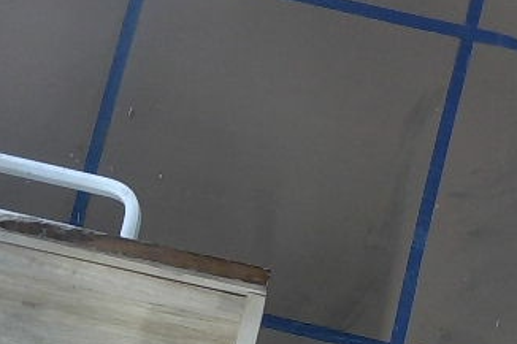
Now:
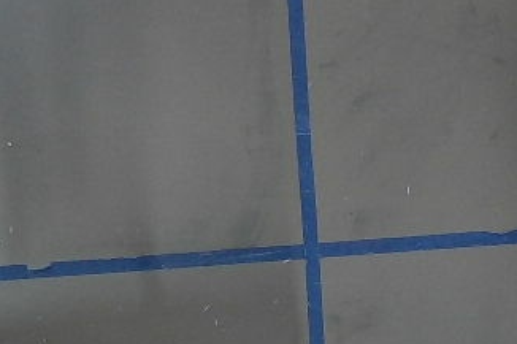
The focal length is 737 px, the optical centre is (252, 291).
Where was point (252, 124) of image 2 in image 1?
[376, 224]
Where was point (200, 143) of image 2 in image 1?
[326, 226]
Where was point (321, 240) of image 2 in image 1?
out of view
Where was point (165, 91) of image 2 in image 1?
[310, 173]
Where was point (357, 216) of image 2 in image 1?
[445, 333]
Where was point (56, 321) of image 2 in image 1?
hidden
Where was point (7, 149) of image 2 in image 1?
[156, 180]
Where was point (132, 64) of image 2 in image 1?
[288, 142]
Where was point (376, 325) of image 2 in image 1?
out of view
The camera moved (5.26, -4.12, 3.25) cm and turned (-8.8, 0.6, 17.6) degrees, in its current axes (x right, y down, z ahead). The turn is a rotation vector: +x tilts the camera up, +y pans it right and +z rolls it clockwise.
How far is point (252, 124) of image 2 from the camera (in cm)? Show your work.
Same point in image 1: (376, 224)
Lens distortion: small
Without the rotation = (376, 224) rotated by (8.8, -0.6, -17.6) degrees = (327, 75)
Shift in x = 327 - 252 = 75 px
Pixels from centre = 327 - 252 = 75 px
Depth = (focal length * move right - pixels from centre * move ahead) / shift = (737 * 5.26 - 75 * 3.25) / 75 = (3876.62 - 243.75) / 75 = 3632.87 / 75 = 48.4 cm
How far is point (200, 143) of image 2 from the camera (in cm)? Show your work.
Same point in image 1: (326, 226)
Lens distortion: small
Without the rotation = (326, 226) rotated by (8.8, -0.6, -17.6) degrees = (279, 92)
Shift in x = 279 - 200 = 79 px
Pixels from centre = 279 - 252 = 27 px
Depth = (focal length * move right - pixels from centre * move ahead) / shift = (737 * 5.26 - 27 * 3.25) / 79 = (3876.62 - 87.75) / 79 = 3788.87 / 79 = 48.0 cm
